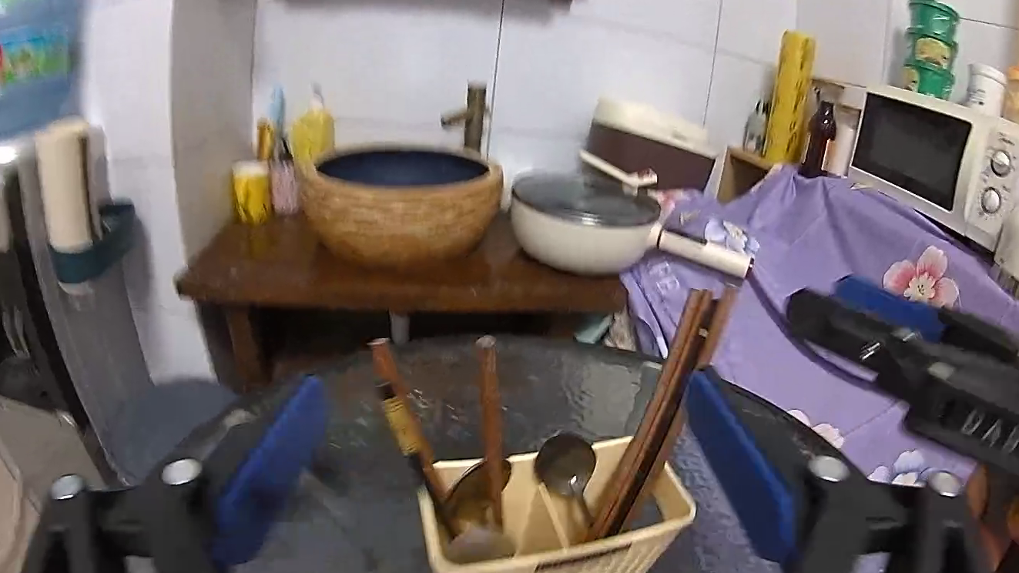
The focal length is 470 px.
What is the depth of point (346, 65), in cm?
101.4
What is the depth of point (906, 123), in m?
0.73
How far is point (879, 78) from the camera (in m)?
0.86
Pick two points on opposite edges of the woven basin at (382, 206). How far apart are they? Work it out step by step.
Physical size ≈ 35.0 cm
Edges: (303, 207), (499, 207)
Size in the image = 499 - 303 = 196 px
